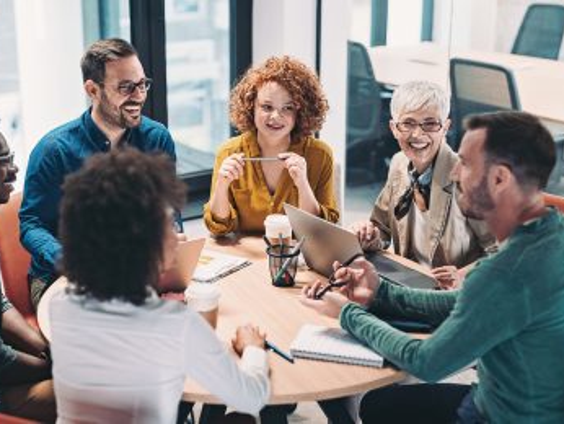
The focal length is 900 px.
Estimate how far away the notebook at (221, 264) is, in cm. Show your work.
Edge pixels: (201, 254), (251, 264)
Physical size: about 15.1 cm
Size in pixels = sqrt((251 - 201)^2 + (264 - 254)^2) = 51 px
Depth = focal length * physical size / size in pixels = 900 * 15.1 / 51 = 266.5 cm
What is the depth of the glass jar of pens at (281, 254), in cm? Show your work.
Edge pixels: (277, 214), (289, 287)
Physical size: about 20.9 cm
Size in pixels = sqrt((289 - 277)^2 + (287 - 214)^2) = 74 px
Depth = focal length * physical size / size in pixels = 900 * 20.9 / 74 = 254.2 cm
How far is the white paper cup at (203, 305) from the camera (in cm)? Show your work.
Edge pixels: (213, 284), (213, 328)
Physical size: about 10.7 cm
Size in pixels = 328 - 284 = 44 px
Depth = focal length * physical size / size in pixels = 900 * 10.7 / 44 = 218.9 cm
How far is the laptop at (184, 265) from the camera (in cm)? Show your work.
Edge pixels: (197, 238), (167, 292)
Physical size: about 16.3 cm
Size in pixels = sqrt((197 - 167)^2 + (292 - 238)^2) = 62 px
Depth = focal length * physical size / size in pixels = 900 * 16.3 / 62 = 236.6 cm
